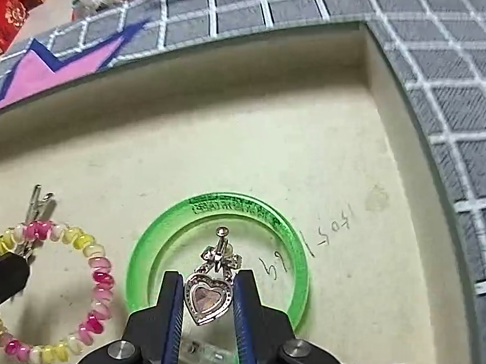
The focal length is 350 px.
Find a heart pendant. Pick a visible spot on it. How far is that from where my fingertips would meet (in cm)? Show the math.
Where the fingertips would meet: at (208, 292), depth ≈ 12.9 cm
Heart pendant: at (207, 295), depth ≈ 12.5 cm
Ahead = object depth - fingertip depth = 12.5 - 12.9 = -0.4 cm
Right of the fingertips ≈ 0.0 cm
Down from the fingertips ≈ 0.0 cm
Straight-line distance = √(ahead² + right² + down²) = √((-0.4)² + 0.0² + 0.0²) = 0.4 cm
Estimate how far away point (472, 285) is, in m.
0.087
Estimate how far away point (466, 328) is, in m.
0.085
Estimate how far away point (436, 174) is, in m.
0.111
